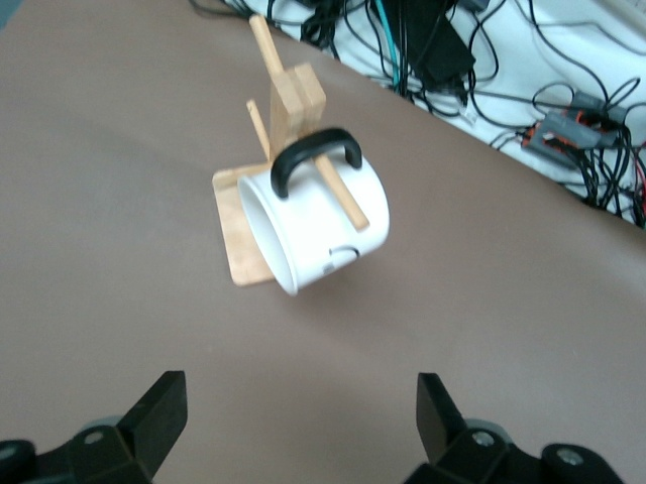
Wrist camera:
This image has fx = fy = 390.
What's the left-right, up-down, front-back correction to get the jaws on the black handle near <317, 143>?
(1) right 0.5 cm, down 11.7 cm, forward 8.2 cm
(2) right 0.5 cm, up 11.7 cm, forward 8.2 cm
2
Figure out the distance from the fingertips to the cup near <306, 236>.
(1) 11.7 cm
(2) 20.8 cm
1
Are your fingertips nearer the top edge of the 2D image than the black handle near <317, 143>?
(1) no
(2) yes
1
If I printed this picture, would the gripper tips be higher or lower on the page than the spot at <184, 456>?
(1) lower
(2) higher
2
